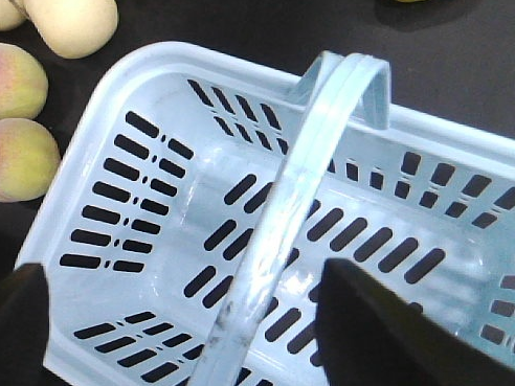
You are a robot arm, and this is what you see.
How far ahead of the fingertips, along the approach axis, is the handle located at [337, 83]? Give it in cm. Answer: Approximately 7 cm
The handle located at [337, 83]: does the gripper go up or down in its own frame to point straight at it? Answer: Up
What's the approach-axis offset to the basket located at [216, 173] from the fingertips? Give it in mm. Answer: Approximately 296 mm
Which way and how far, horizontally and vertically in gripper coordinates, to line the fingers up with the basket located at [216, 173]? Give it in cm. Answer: Right: 3 cm and down: 9 cm
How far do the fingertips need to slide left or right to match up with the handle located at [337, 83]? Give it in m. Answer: Right: 0.05 m
